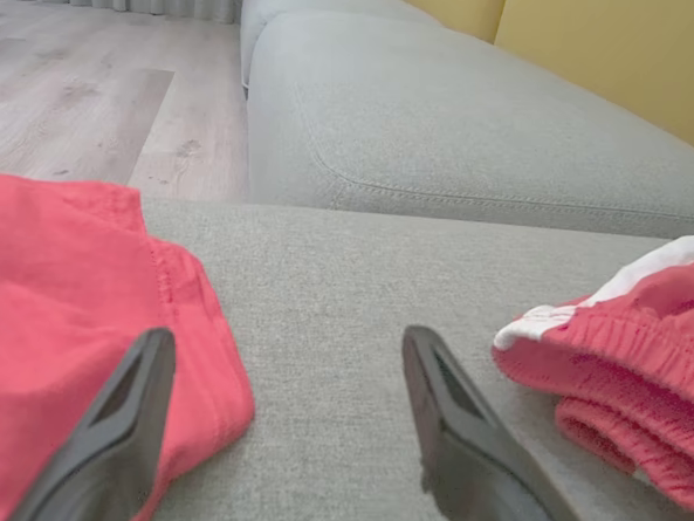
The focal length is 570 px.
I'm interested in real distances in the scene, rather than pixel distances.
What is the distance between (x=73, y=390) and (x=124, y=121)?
5.243 feet

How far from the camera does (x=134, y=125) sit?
1.56m

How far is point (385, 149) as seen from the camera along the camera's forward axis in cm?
57.7

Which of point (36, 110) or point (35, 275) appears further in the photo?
point (36, 110)

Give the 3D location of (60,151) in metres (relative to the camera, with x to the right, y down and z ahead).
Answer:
(-0.688, -0.264, 1.330)

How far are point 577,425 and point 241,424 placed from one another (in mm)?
114

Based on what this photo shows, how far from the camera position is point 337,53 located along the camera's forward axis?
0.93 meters

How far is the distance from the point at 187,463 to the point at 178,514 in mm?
15

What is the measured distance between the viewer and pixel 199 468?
0.16 meters

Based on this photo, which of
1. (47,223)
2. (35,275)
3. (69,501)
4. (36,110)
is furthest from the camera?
(36,110)

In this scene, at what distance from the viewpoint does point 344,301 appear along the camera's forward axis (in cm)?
25.8

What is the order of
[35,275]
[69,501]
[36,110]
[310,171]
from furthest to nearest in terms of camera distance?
1. [36,110]
2. [310,171]
3. [35,275]
4. [69,501]

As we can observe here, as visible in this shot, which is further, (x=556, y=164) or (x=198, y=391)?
(x=556, y=164)

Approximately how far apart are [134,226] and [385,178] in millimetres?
318

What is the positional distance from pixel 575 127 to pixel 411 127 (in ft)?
0.70

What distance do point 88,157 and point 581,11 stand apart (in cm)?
110.3

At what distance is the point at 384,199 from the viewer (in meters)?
0.54

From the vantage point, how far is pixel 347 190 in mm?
546

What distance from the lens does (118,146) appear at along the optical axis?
4.595 ft

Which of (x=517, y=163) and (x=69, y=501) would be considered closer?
(x=69, y=501)

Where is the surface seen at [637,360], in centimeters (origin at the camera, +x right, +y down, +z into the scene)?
(8.3, 2.9, 17.1)

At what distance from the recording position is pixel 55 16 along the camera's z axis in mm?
2786

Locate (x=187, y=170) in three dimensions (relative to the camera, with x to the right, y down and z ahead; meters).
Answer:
(-0.377, -0.213, 1.342)
